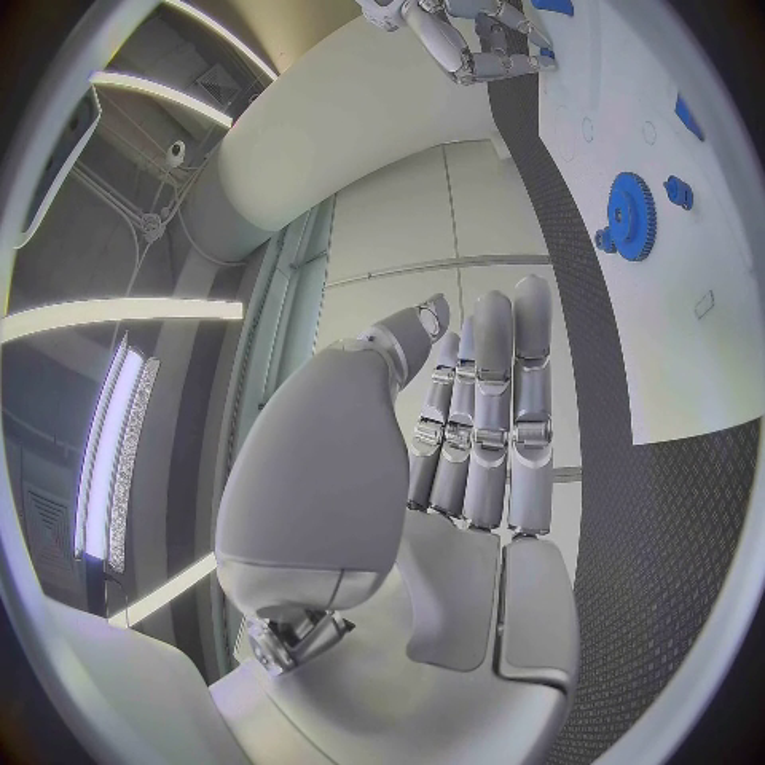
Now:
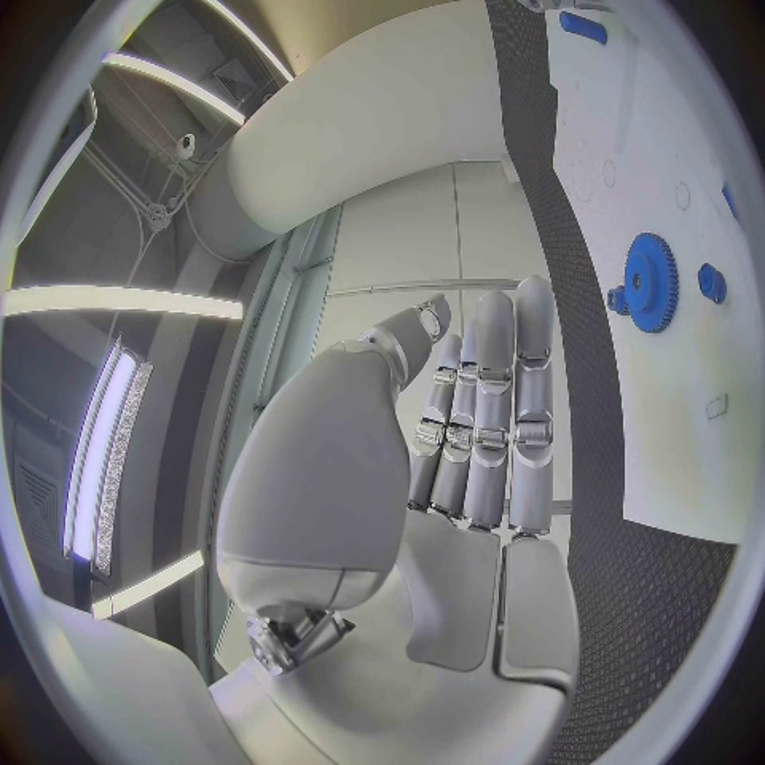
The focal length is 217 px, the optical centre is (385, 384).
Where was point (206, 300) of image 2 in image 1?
[205, 303]
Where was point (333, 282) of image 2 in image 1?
[331, 274]
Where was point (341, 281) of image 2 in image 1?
[339, 271]
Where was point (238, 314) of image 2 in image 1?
[238, 314]
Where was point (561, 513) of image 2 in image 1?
[568, 480]
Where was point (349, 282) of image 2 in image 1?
[347, 271]
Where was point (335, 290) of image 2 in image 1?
[333, 281]
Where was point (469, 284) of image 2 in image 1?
[466, 262]
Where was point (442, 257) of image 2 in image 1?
[437, 238]
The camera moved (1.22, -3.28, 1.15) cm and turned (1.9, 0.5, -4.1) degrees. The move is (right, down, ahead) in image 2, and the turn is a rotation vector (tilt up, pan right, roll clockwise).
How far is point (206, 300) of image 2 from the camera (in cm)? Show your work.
Match in image 1: (205, 303)
Lens distortion: too large to triangulate
Depth by eye: about 103.0 cm
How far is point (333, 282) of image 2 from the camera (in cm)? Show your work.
Match in image 1: (331, 274)
Lens distortion: too large to triangulate
Depth by eye: about 140.1 cm
